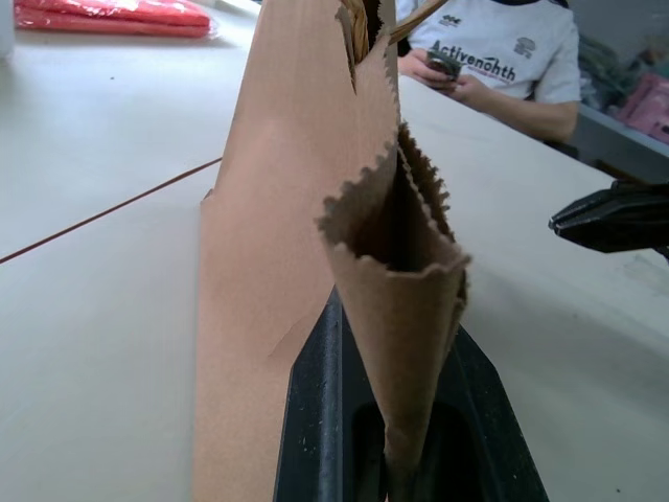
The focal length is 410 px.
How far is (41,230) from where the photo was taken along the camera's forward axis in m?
0.189

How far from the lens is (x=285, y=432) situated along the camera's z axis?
0.058m

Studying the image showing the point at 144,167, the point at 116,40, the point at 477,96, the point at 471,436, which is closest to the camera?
the point at 471,436

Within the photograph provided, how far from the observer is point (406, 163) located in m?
0.062

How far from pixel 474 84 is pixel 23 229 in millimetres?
896

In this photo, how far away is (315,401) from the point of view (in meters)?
0.060

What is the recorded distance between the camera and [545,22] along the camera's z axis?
91.5 cm

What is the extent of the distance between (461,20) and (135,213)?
96.3 cm

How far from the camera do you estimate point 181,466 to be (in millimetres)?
132

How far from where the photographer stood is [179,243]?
21.2 centimetres

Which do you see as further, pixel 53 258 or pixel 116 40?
pixel 116 40

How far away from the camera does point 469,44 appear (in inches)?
36.68

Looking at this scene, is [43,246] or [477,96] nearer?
[43,246]

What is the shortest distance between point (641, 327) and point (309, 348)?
353 millimetres

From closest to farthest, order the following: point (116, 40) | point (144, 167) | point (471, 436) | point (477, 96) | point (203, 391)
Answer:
1. point (471, 436)
2. point (203, 391)
3. point (144, 167)
4. point (116, 40)
5. point (477, 96)

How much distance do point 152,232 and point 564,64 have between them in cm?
103.5

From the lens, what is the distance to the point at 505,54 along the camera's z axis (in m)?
0.924

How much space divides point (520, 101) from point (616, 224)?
833 mm

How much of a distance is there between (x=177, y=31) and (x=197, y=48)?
0.086ft

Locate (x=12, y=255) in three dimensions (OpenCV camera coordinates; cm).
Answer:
(-14.0, 0.2, 17.4)

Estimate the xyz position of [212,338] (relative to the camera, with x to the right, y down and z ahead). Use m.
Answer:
(-0.049, 0.035, 0.164)

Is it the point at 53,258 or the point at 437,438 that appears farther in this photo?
the point at 53,258

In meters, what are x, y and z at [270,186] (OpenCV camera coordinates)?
(-0.025, -0.025, 0.156)
